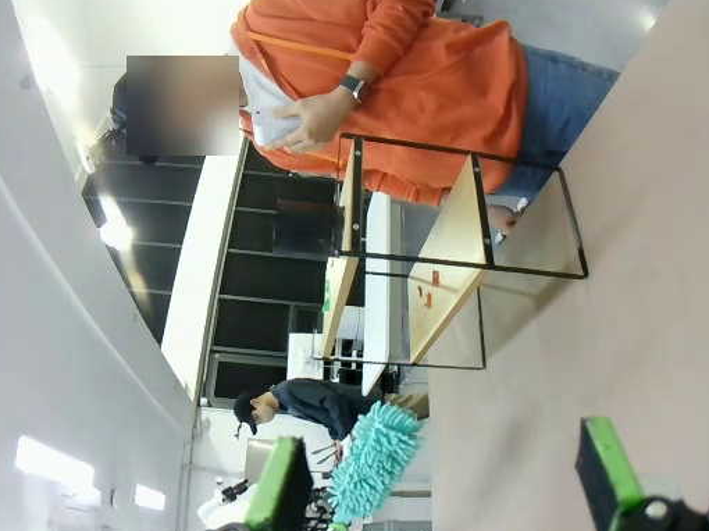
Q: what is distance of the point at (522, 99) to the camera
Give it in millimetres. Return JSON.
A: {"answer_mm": 849}
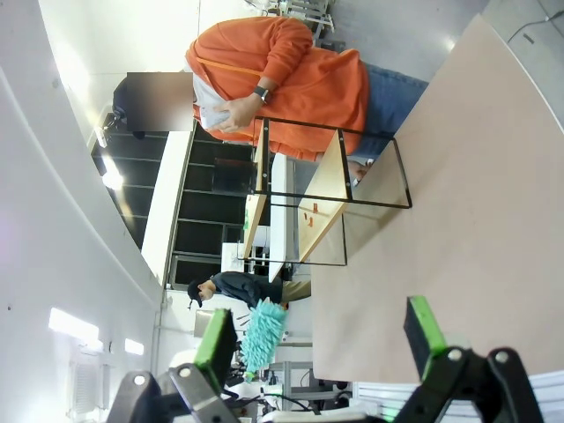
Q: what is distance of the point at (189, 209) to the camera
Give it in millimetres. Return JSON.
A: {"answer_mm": 5880}
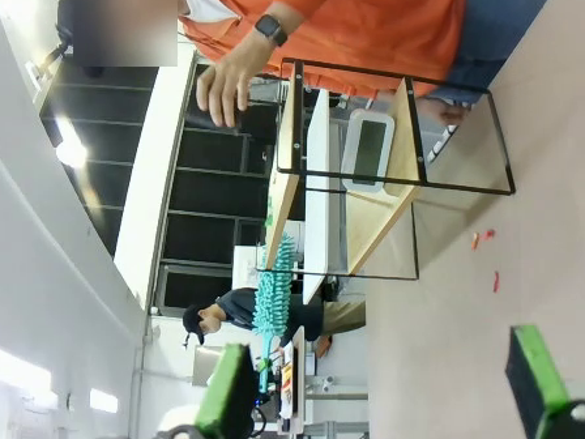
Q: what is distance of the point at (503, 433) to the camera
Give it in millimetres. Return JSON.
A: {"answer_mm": 602}
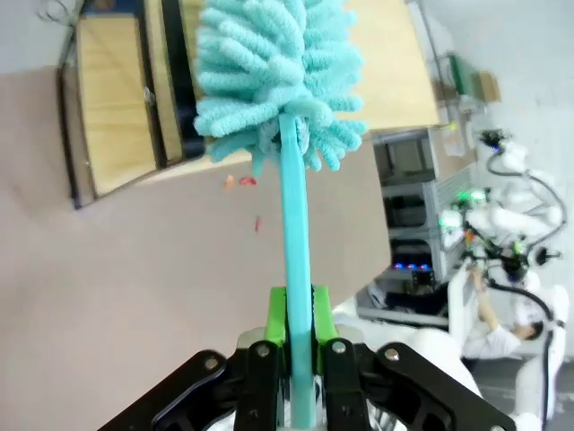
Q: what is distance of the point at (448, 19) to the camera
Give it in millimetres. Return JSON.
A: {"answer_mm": 2606}
